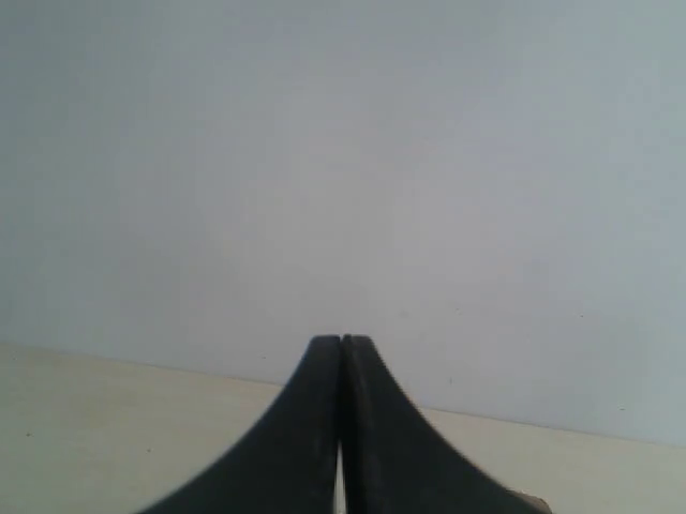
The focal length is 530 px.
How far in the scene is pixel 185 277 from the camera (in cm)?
67.3

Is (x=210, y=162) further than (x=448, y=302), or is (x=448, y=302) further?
(x=448, y=302)

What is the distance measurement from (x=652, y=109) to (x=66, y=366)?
2.574 ft

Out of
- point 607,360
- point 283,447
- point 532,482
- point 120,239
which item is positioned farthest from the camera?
point 607,360

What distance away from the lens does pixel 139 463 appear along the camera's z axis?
0.505m

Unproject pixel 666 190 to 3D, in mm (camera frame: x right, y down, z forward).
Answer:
(409, -55, 672)

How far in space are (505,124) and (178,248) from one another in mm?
432

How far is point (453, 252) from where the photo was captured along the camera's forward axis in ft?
2.235

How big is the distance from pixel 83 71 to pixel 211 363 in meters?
0.390

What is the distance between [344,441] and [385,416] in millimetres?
21

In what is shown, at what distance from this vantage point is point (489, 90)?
636 mm

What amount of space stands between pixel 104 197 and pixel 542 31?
0.559m

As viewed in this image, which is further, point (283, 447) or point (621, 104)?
point (621, 104)

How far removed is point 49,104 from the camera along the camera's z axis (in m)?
0.621

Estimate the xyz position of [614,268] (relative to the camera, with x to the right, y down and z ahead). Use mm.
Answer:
(358, 46, 696)

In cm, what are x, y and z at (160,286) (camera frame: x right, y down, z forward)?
(-23.0, 6.8, 67.4)

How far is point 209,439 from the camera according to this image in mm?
563

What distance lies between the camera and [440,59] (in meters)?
0.625

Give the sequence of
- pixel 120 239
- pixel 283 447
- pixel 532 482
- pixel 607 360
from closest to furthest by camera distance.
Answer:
pixel 283 447
pixel 532 482
pixel 120 239
pixel 607 360

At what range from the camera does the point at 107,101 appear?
624 millimetres

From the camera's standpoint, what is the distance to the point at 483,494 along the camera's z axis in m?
0.062

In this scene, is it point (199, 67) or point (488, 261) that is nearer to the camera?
point (199, 67)

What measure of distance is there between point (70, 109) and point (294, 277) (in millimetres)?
331
